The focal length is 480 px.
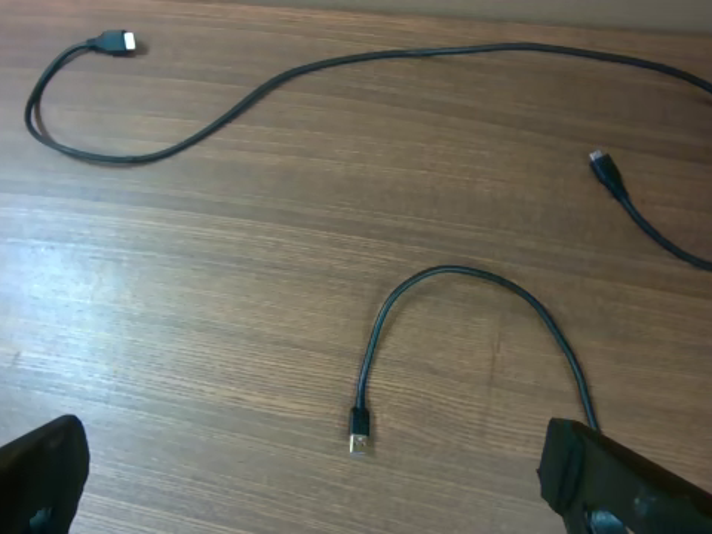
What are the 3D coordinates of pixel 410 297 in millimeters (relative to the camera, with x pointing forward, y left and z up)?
(388, -42, -24)

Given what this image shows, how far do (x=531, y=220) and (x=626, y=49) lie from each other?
197 millimetres

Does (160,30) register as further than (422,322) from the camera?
Yes

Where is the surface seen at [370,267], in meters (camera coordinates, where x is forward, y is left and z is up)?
(0.395, -0.011, -0.001)

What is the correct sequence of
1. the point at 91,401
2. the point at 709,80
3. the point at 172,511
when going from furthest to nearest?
the point at 709,80 → the point at 91,401 → the point at 172,511

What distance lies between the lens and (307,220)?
16.06 inches

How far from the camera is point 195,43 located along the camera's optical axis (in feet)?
1.521

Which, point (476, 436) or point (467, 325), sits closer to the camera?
point (476, 436)

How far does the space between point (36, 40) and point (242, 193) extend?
290mm

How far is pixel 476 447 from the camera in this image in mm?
355

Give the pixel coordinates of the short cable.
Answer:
(469,272)

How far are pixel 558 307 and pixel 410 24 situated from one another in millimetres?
297

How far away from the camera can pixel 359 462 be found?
1.153ft

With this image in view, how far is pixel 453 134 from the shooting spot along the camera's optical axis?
0.431m

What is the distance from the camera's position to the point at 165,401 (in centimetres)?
36.4

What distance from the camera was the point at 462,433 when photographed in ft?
1.173

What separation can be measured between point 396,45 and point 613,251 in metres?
0.267

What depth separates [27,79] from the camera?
17.88 inches
